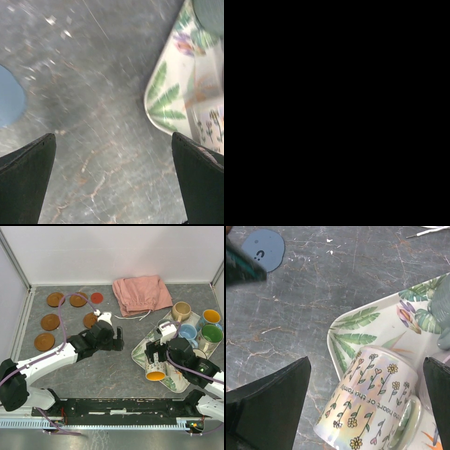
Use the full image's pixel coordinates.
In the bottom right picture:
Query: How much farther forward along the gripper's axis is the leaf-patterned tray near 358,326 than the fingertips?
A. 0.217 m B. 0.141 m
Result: B
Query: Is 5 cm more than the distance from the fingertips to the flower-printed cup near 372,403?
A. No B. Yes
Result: A
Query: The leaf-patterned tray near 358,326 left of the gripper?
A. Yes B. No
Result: A
